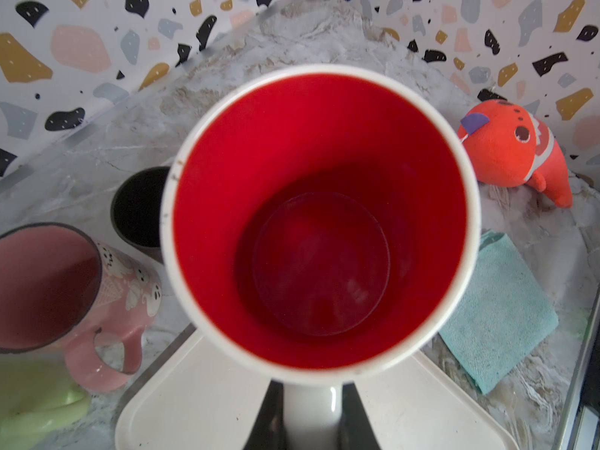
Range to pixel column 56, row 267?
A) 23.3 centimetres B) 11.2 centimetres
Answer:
A
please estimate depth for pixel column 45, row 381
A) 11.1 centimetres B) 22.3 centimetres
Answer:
B
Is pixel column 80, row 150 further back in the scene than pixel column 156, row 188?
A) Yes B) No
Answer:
A
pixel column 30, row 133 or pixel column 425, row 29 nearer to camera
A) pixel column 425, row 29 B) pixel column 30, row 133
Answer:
B
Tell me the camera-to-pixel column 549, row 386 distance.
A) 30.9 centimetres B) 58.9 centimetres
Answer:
A
